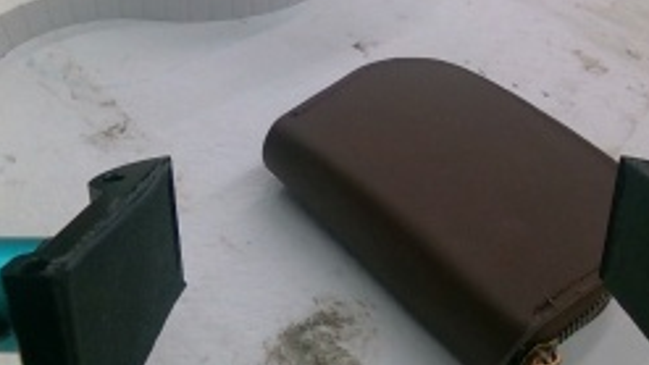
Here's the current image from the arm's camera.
In the real world, how wide is the brown pouch at x=445, y=177 (centimetres)? Answer: It's about 11.0 cm across.
